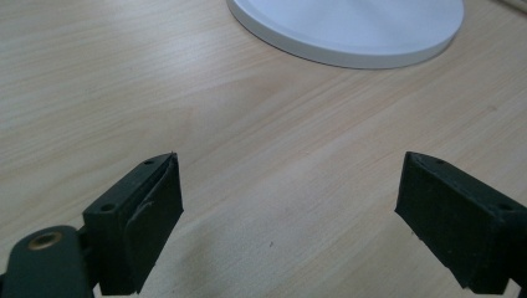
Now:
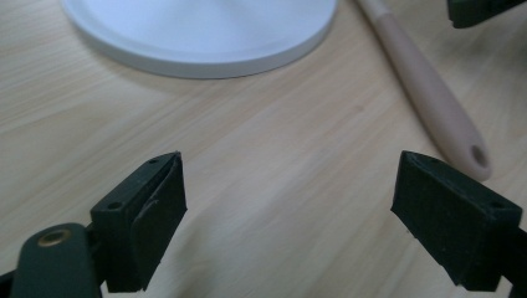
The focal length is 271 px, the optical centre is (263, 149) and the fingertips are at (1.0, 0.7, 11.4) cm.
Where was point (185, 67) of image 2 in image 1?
[335, 55]
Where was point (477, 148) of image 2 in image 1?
out of view
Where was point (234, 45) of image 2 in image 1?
[371, 41]
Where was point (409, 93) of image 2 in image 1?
out of view
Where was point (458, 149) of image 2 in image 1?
out of view
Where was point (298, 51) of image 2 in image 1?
[428, 53]
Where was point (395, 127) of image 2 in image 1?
out of view
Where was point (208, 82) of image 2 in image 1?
[351, 70]
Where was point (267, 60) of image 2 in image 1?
[404, 56]
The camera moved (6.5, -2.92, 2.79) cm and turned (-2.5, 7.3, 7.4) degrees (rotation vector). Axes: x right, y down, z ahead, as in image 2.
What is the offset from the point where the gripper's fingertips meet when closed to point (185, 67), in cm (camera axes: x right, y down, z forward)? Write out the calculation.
In image 1: (335, 55)
Lens distortion: small
Without the rotation = (335, 55) rotated by (2.5, -7.3, -7.4) degrees = (287, 38)
Shift in x = 287 - 185 = 102 px
Pixels from centre = 287 - 263 = 24 px
Depth = (focal length * move right - pixels from centre * move ahead) / shift = (271 * 6.5 - 24 * 2.79) / 102 = (1761.5 - 66.96) / 102 = 1694.54 / 102 = 16.6 cm
Right of the camera = (x - centre x) * depth / focal length = (185 - 263) * 16.6 / 271 = -4.8 cm
Down from the camera = (y - centre y) * depth / focal length = (67 - 149) * 16.6 / 271 = -5.0 cm
Offset = (right, down, depth) - fingertips = (-4.8, -5.0, 16.6) - (1.0, 0.7, 11.4) = (-5.8, -5.7, 5.2) cm
Is that point where the fingertips would close? no
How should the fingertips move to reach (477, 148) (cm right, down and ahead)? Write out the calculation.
In image 1: out of view, so can't triangulate
Depth ~ 15.2 cm
Right of the camera ~ 12.2 cm
Down from the camera ~ -0.1 cm
Offset = (right, down, depth) - fingertips = (12.2, -0.1, 15.2) - (1.0, 0.7, 11.4) = (11.2, -0.8, 3.8) cm
Is that point where the fingertips would close? no
